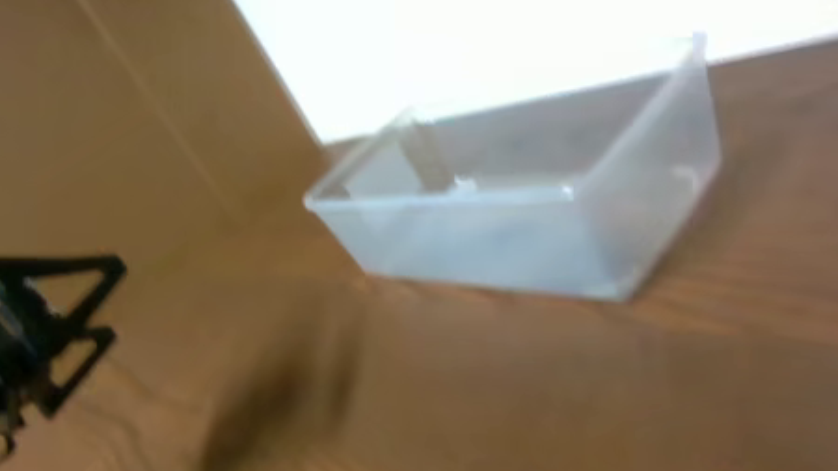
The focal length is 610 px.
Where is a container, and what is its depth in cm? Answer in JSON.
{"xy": [529, 194], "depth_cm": 36.0}
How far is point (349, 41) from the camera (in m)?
0.86
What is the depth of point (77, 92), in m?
0.92
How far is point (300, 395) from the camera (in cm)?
50.8
